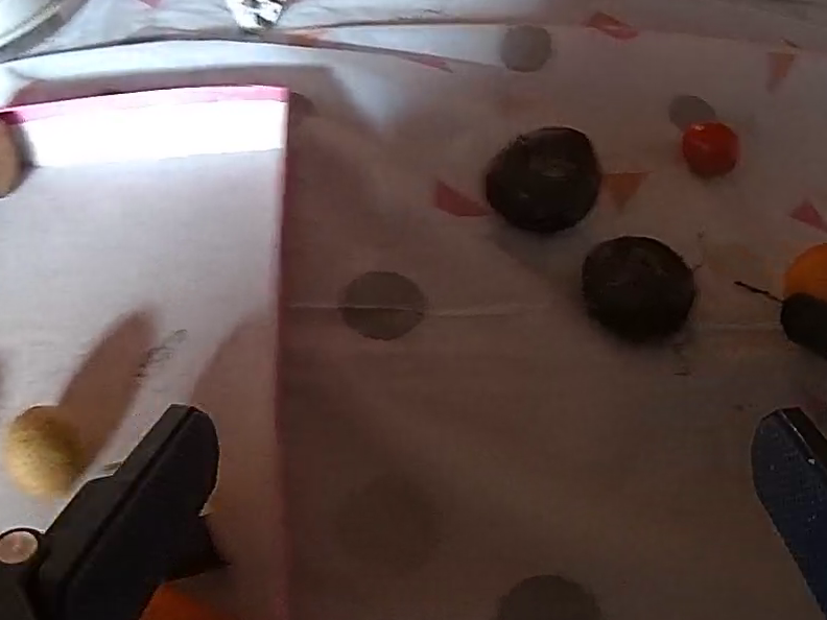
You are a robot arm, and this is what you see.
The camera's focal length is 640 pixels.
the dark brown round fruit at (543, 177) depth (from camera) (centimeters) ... 24.9
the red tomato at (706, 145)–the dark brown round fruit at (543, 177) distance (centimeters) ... 10.0
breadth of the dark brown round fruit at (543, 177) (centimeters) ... 4.7
